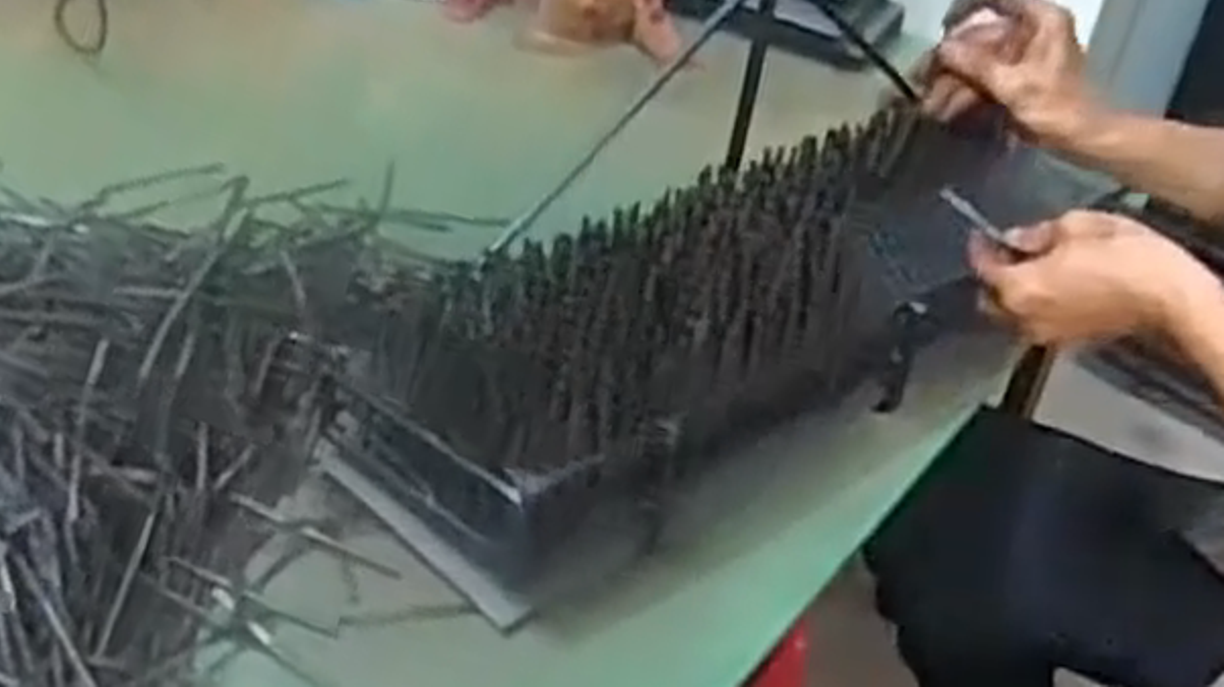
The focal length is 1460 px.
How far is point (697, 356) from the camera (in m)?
0.757
